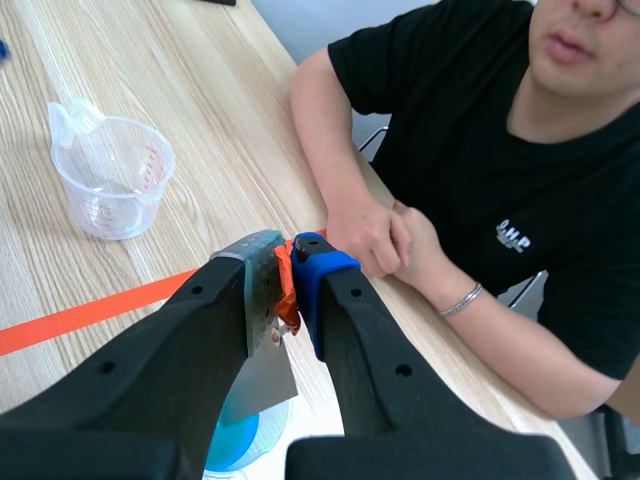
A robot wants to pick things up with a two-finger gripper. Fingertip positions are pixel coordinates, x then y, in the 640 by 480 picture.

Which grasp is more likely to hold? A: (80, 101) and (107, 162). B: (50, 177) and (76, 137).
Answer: A

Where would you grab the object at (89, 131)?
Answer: [[20, 183], [100, 187]]

